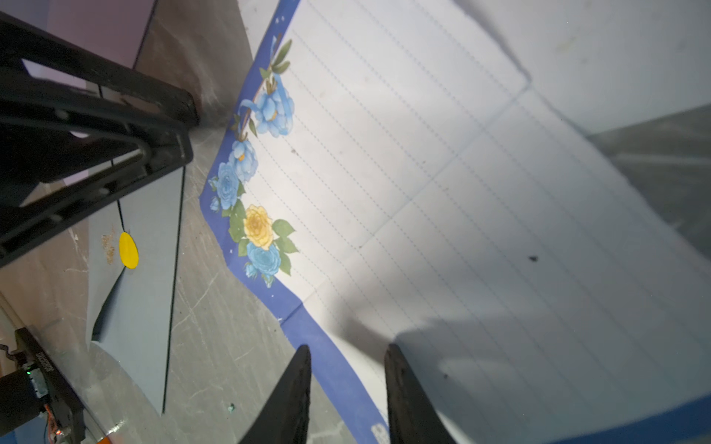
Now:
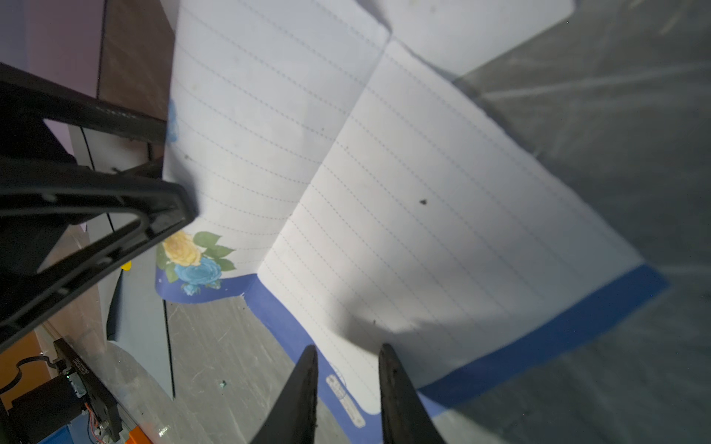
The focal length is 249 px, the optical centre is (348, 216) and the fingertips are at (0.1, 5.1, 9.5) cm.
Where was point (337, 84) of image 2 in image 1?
[457, 124]
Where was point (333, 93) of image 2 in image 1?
[448, 130]
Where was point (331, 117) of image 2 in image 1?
[440, 156]
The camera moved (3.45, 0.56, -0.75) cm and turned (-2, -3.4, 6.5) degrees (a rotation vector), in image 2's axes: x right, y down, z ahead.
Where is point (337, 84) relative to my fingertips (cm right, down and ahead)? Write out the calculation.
In image 1: (457, 124)
Lens distortion: small
Corrected for the turn = (457, 124) rotated by (2, 3.4, -6.5) degrees = (465, 98)
Parallax in x = 465 − 337 = 128 px
Pixels from centre = 465 − 348 = 117 px
Depth = (focal length × move right − pixels from centre × move ahead) / parallax = (249 × 3.45 − 117 × (-0.75)) / 128 = (859.05 − (-87.75)) / 128 = 946.8 / 128 = 7.4 cm
Right of the camera ≈ -0.3 cm
Down from the camera ≈ -3.7 cm
From the fingertips = (right, down, depth) − fingertips = (-0.3, -3.7, 7.4) − (0.1, 5.1, 9.5) = (-0.4, -8.8, -2.1) cm
Would the fingertips close on that exact spot? no
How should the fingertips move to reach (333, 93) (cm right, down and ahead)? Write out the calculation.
In image 1: (448, 130)
Lens distortion: small
Corrected for the turn = (448, 130) rotated by (2, 3.4, -6.5) degrees = (456, 106)
Parallax in x = 456 − 333 = 123 px
Pixels from centre = 456 − 348 = 108 px
Depth = (focal length × move right − pixels from centre × move ahead) / parallax = (249 × 3.45 − 108 × (-0.75)) / 123 = (859.05 − (-81)) / 123 = 940.05 / 123 = 7.6 cm
Right of the camera ≈ -0.4 cm
Down from the camera ≈ -3.5 cm
From the fingertips = (right, down, depth) − fingertips = (-0.4, -3.5, 7.6) − (0.1, 5.1, 9.5) = (-0.5, -8.6, -1.9) cm
Would the fingertips close on that exact spot? no
